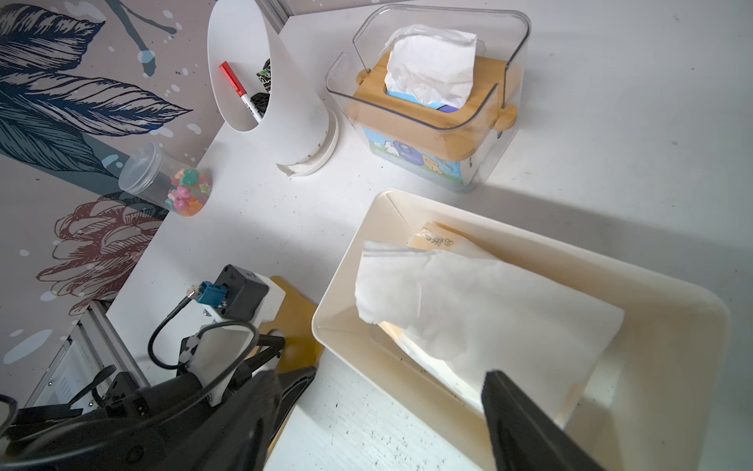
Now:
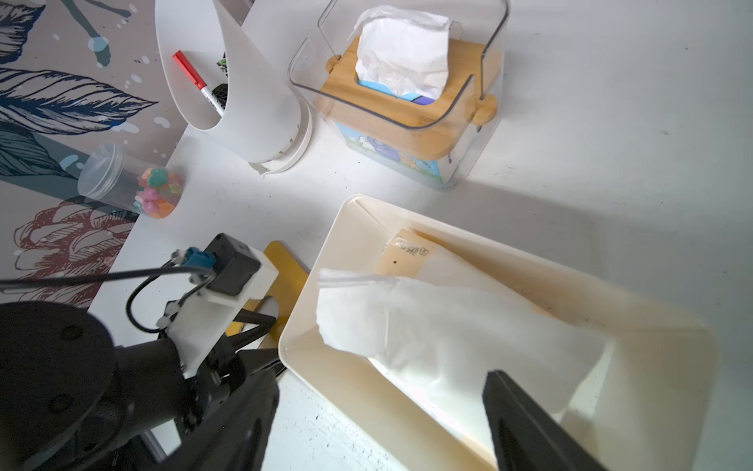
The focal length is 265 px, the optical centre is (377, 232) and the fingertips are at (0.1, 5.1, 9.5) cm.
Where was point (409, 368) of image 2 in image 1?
[439, 340]
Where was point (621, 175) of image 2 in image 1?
[631, 181]
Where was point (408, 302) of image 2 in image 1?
[440, 277]
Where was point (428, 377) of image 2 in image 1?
[455, 350]
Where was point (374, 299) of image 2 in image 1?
[409, 273]
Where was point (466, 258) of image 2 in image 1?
[488, 249]
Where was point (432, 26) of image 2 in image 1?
[461, 42]
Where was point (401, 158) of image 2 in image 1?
[424, 161]
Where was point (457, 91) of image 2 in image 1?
[480, 100]
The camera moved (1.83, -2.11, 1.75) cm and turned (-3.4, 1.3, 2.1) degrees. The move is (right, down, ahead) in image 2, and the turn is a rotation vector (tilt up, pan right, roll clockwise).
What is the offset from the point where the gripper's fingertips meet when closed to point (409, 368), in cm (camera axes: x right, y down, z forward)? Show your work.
Match in image 1: (439, 340)
Lens distortion: small
Without the rotation = (439, 340) rotated by (3.4, -1.3, -2.1) degrees = (435, 319)
Disparity in y = 319 - 368 = -49 px
Pixels from centre = 319 - 232 = 87 px
Depth = (focal length · move down - pixels from centre · move ahead) / disparity = (265 · (-2.11) - 87 · 1.75) / (-49) = (-559.15 - 152.25) / (-49) = -711.4 / (-49) = 14.5 cm
Right of the camera ≈ 1.8 cm
Down from the camera ≈ 6.9 cm
From the fingertips = (right, down, depth) - fingertips = (1.8, 6.9, 14.5) - (0.1, 5.1, 9.5) = (1.7, 1.8, 5.0) cm
Between the fingers? no
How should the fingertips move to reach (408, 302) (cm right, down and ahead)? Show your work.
Match in image 1: (440, 277)
Lens distortion: small
Without the rotation = (440, 277) rotated by (3.4, -1.3, -2.1) degrees = (435, 259)
Disparity in y = 259 - 302 = -43 px
Pixels from centre = 259 - 232 = 27 px
Depth = (focal length · move down - pixels from centre · move ahead) / disparity = (265 · (-2.11) - 27 · 1.75) / (-43) = (-559.15 - 47.25) / (-43) = -606.4 / (-43) = 14.1 cm
Right of the camera ≈ 1.7 cm
Down from the camera ≈ 3.5 cm
From the fingertips = (right, down, depth) - fingertips = (1.7, 3.5, 14.1) - (0.1, 5.1, 9.5) = (1.6, -1.6, 4.6) cm
Between the fingers? no
